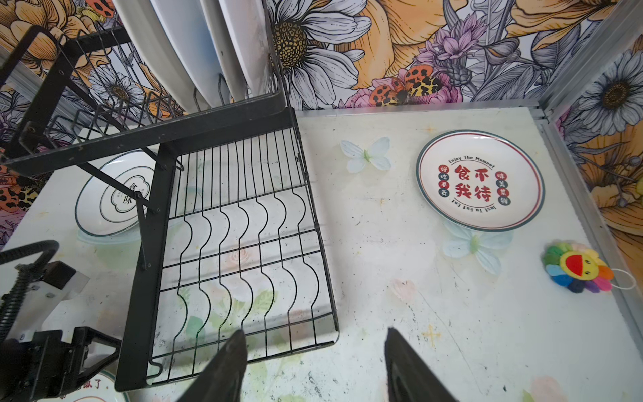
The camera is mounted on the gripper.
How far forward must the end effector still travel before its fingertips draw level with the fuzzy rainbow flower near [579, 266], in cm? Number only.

18.8

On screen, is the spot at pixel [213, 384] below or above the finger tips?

below

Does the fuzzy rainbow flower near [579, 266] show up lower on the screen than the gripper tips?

no

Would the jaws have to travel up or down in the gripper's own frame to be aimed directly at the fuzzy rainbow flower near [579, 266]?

down

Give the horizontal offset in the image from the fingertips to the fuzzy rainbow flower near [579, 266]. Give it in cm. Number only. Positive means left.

-38.0

